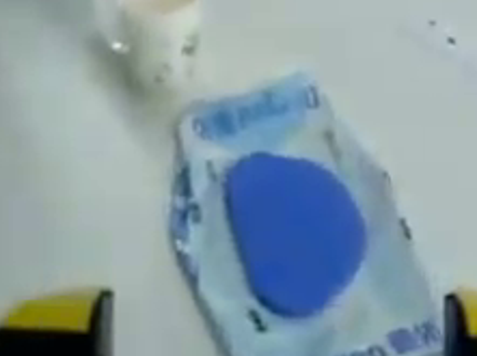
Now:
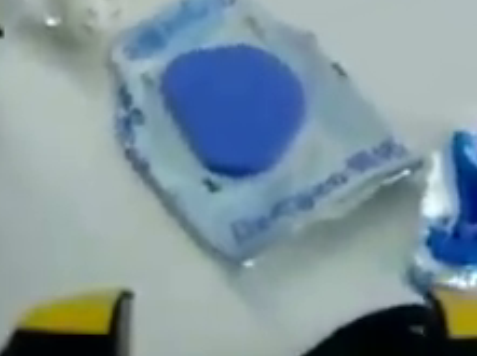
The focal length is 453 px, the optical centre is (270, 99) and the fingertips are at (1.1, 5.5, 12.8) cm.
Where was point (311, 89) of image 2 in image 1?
[373, 237]
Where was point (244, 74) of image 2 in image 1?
[311, 198]
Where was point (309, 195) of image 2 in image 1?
out of view
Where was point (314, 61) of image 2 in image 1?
[382, 205]
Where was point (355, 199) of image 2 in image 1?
out of view
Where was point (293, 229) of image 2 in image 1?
out of view
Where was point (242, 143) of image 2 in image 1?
[294, 280]
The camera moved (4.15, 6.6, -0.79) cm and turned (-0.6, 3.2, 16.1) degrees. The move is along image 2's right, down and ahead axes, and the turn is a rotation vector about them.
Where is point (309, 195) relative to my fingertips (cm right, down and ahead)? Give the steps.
Same point in image 1: out of view, so can't triangulate
Depth ≈ 19.6 cm
Right of the camera = (x − centre x) × depth / focal length = (309 − 270) × 19.6 / 453 = 1.7 cm
Down from the camera = (y − centre y) × depth / focal length = (195 − 99) × 19.6 / 453 = 4.2 cm
From the fingertips = (right, down, depth) − fingertips = (1.7, 4.2, 19.6) − (1.1, 5.5, 12.8) = (0.6, -1.3, 6.8) cm
Between the fingers? no
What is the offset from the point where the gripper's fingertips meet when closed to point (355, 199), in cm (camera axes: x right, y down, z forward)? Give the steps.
Same point in image 1: out of view, so can't triangulate
Depth ≈ 18.7 cm
Right of the camera ≈ 3.6 cm
Down from the camera ≈ 4.3 cm
From the fingertips = (right, down, depth) − fingertips = (3.6, 4.3, 18.7) − (1.1, 5.5, 12.8) = (2.5, -1.2, 5.9) cm
Between the fingers? no
